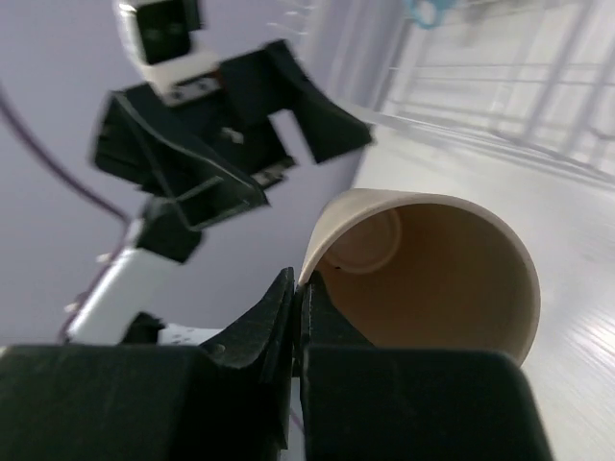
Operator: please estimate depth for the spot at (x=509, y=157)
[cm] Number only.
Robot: 44.7
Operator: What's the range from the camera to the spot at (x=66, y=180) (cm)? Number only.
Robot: 66.3
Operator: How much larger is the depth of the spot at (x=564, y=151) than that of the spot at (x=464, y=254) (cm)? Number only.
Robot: 22.0
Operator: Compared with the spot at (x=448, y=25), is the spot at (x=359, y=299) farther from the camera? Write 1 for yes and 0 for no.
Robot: 0
